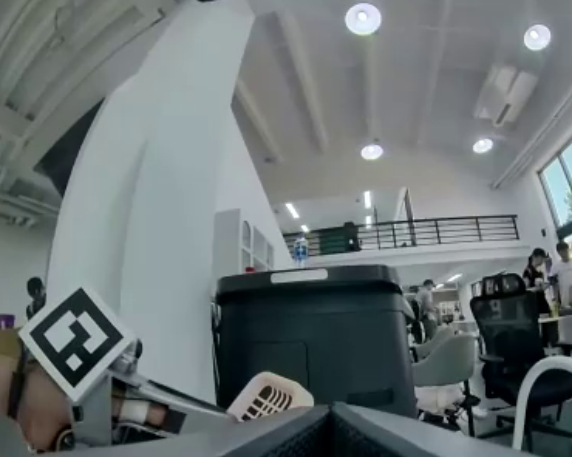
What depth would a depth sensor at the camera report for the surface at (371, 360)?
0.45 m.
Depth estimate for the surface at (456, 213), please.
5.05 m.
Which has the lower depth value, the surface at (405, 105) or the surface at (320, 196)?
The surface at (405, 105).
